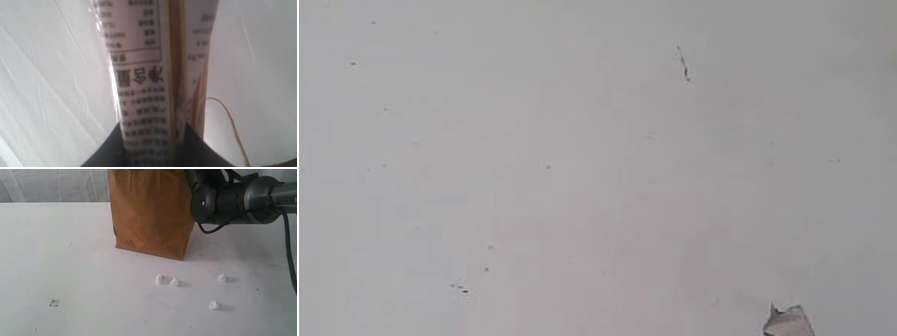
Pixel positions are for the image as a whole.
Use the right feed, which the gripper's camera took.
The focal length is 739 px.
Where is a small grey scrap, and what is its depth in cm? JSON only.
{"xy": [788, 323], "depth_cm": 31.4}
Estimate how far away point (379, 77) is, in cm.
46.1
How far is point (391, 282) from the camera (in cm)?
33.0
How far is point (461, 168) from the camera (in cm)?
39.4
